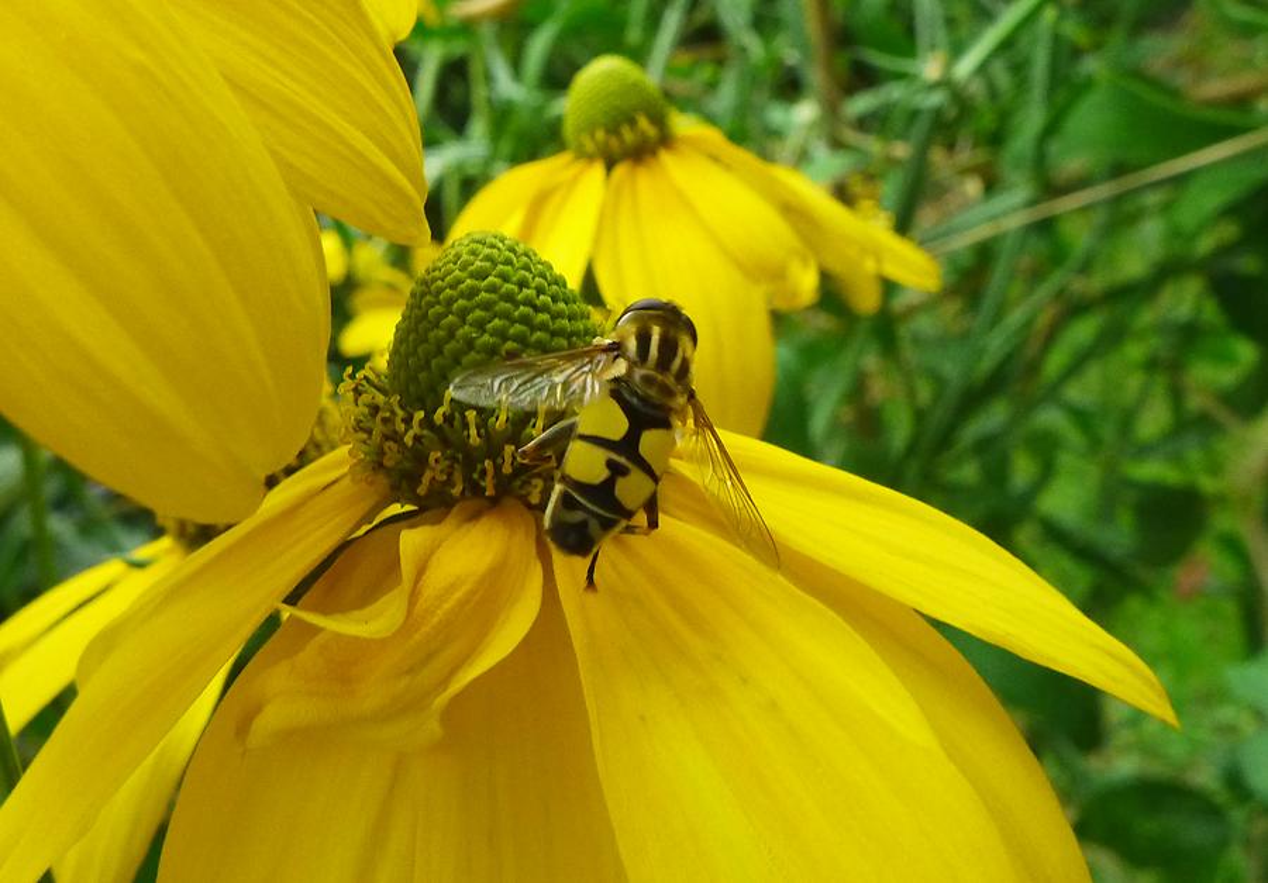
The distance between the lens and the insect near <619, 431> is 13.7 cm.
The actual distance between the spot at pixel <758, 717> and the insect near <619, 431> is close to 2.4 cm.
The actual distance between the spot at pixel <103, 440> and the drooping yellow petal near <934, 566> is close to 5.2 cm.
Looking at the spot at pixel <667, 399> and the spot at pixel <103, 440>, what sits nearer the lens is the spot at pixel <103, 440>.
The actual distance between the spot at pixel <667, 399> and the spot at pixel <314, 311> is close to 4.1 cm.
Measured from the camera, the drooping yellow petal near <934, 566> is 12.8 cm away.
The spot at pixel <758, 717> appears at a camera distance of 12.1 cm.
